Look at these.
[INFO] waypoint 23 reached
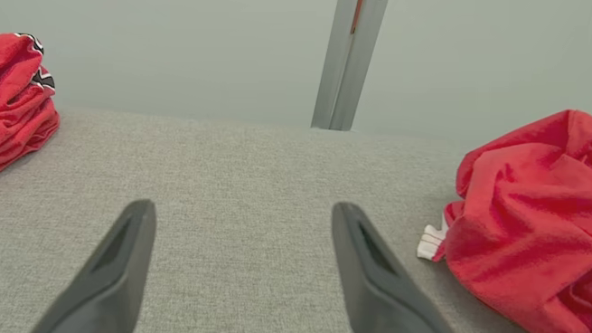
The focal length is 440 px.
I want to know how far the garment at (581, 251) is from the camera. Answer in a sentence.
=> The camera is separated from the garment at (581, 251) by 9.5 inches.
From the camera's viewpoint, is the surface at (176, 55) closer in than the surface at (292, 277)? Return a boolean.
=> False
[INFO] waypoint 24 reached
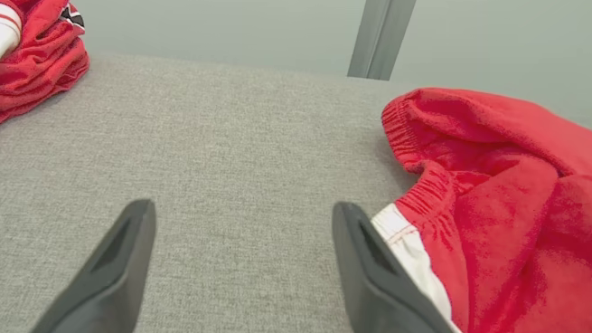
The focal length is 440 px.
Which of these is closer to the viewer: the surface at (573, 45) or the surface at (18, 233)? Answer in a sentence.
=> Between the surface at (573, 45) and the surface at (18, 233), the one that comes first in depth is the surface at (18, 233).
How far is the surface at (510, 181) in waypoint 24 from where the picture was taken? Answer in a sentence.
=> Seen from the camera, the surface at (510, 181) in waypoint 24 lies at a depth of 9.1 inches.
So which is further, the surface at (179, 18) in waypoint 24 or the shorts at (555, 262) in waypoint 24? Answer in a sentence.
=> For the surface at (179, 18) in waypoint 24 versus the shorts at (555, 262) in waypoint 24, the deeper object is the surface at (179, 18) in waypoint 24.
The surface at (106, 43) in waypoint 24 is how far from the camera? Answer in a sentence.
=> The camera's distance to the surface at (106, 43) in waypoint 24 comes out to 27.9 inches.
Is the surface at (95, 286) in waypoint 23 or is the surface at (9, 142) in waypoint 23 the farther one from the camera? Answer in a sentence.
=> Of the surface at (95, 286) in waypoint 23 and the surface at (9, 142) in waypoint 23, the one farther from the camera is the surface at (9, 142) in waypoint 23.
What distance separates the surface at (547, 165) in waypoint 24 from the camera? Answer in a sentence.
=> The surface at (547, 165) in waypoint 24 appears at a camera distance of 9.1 inches.
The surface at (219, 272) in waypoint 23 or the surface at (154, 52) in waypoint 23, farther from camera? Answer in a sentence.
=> Of the two, the surface at (219, 272) in waypoint 23 and the surface at (154, 52) in waypoint 23, the farther is the surface at (154, 52) in waypoint 23.
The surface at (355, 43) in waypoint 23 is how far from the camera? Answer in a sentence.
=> The camera sees the surface at (355, 43) in waypoint 23 at a depth of 29.6 inches.
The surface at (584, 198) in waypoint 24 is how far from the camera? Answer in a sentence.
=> Measured from the camera, the surface at (584, 198) in waypoint 24 is 8.5 inches away.
